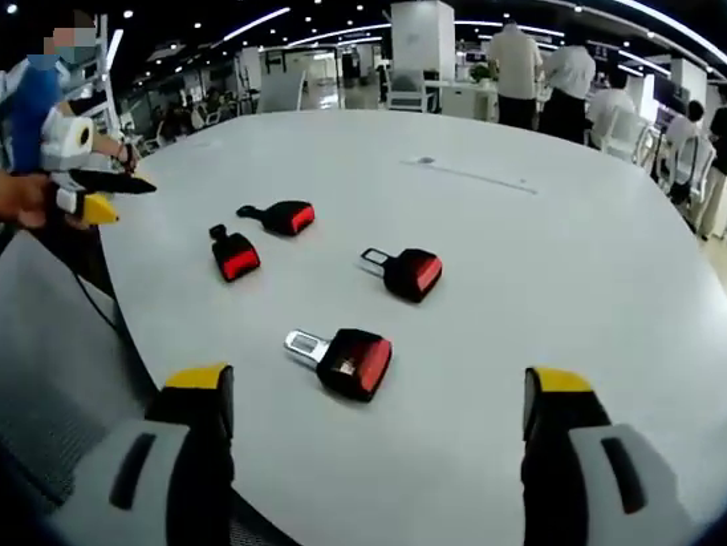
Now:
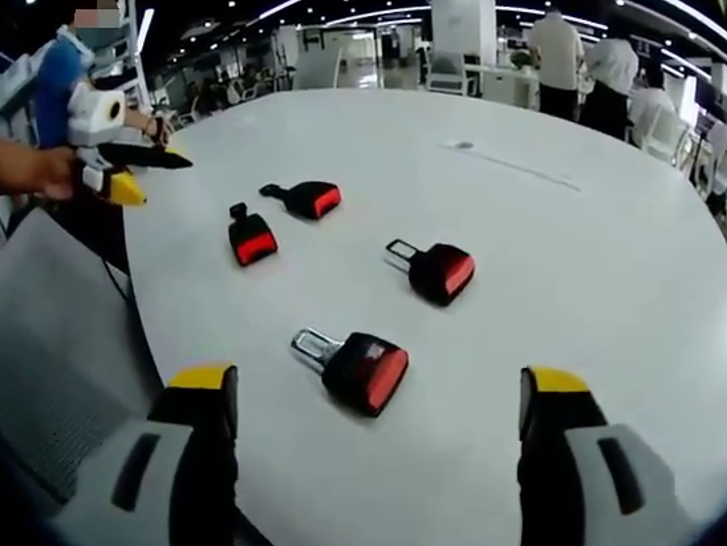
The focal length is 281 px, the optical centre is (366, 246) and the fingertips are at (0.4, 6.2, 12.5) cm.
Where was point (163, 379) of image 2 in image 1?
[159, 385]
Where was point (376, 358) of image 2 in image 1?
[363, 348]
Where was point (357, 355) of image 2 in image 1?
[346, 348]
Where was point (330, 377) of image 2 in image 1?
[323, 370]
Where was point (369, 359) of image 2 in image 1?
[357, 350]
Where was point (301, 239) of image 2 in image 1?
[280, 254]
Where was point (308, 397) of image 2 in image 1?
[303, 390]
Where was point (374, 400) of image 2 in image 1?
[366, 385]
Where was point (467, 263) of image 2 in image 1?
[435, 263]
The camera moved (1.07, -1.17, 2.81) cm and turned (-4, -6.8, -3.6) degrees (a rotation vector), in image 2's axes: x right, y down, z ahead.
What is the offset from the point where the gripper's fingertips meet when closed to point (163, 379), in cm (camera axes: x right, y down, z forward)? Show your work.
Same point in image 1: (159, 385)
Lens distortion: large, but it has little effect on this depth
Without the rotation = (159, 385) rotated by (4, 6.8, 3.6) degrees = (205, 341)
Shift in x = 205 - 163 = 42 px
Pixels from centre = 205 - 366 = -161 px
Depth = (focal length * move right - pixels from centre * move ahead) / shift = (281 * 1.07 - (-161) * 2.81) / 42 = (300.67 - (-452.41)) / 42 = 753.08 / 42 = 17.9 cm
Right of the camera ~ -17.9 cm
Down from the camera ~ 11.7 cm
Offset = (right, down, depth) - fingertips = (-17.9, 11.7, 17.9) - (0.4, 6.2, 12.5) = (-18.3, 5.5, 5.4) cm
Between the fingers? no
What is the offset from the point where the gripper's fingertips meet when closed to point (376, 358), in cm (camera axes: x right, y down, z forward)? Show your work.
Same point in image 1: (363, 348)
Lens distortion: small
Without the rotation = (363, 348) rotated by (4, 6.8, 3.6) degrees = (390, 327)
Shift in y = 327 - 358 = -31 px
Pixels from centre = 327 - 246 = 81 px
Depth = (focal length * move down - pixels from centre * move ahead) / shift = (281 * (-1.17) - 81 * 2.81) / (-31) = (-328.77 - 227.61) / (-31) = -556.38 / (-31) = 17.9 cm
Right of the camera ~ 0.7 cm
Down from the camera ~ 7.5 cm
Offset = (right, down, depth) - fingertips = (0.7, 7.5, 17.9) - (0.4, 6.2, 12.5) = (0.3, 1.3, 5.4) cm
Between the fingers? no
